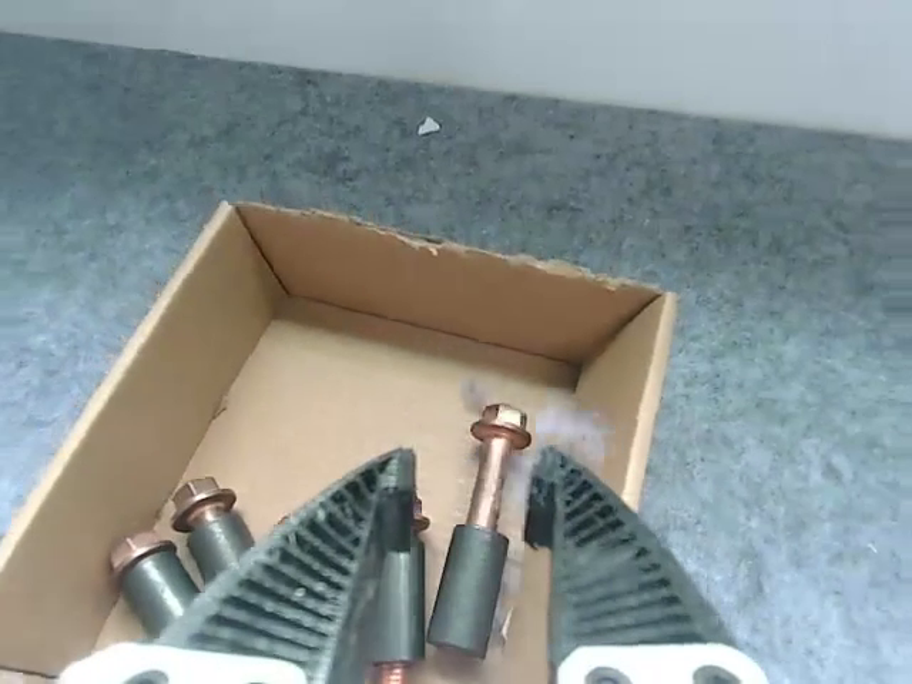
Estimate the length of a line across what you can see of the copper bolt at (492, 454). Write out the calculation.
Physical span ~ 3.9 cm
Opposite edges: (466, 521), (512, 406)
Apparent span = sqrt((512 - 466)**2 + (521 - 406)**2) = 124 px
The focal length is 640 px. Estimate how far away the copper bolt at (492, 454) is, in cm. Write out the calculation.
Depth = focal length * physical span / apparent span = 640 * 3.9 / 124 = 20.1 cm
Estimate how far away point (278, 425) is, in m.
0.23
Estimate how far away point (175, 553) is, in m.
0.20
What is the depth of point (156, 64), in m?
0.35
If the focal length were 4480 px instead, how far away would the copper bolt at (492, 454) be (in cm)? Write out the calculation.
Depth = focal length * physical span / apparent span = 4480 * 3.9 / 124 = 140.9 cm
